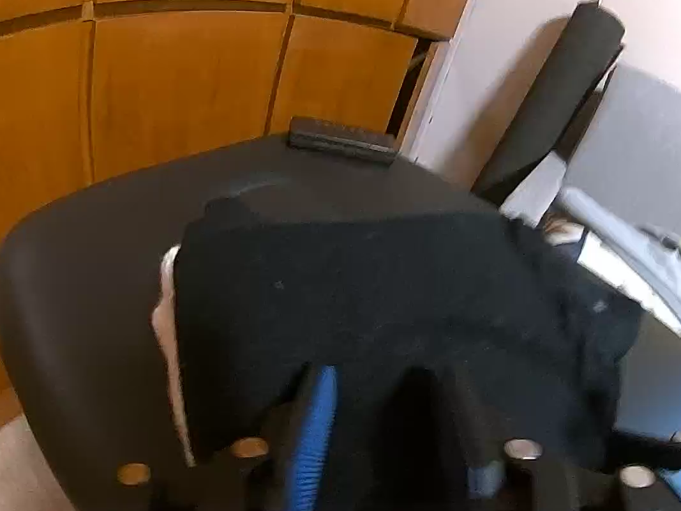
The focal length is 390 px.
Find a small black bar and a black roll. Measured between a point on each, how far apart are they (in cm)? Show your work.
Small black bar: at (342, 140), depth ~ 51.6 cm
Black roll: at (559, 98), depth ~ 91.2 cm
Gap across the image ~ 59.7 cm
Depth gap = 91.2 - 51.6 = 39.6 cm
Distance = sqrt(gap across the image**2 + depth gap**2) = sqrt(59.7**2 + 39.6**2) = 71.6 cm
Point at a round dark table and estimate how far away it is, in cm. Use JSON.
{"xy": [74, 271], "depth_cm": 23.8}
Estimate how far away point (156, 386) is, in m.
0.204
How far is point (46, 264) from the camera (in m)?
0.229
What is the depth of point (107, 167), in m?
0.457
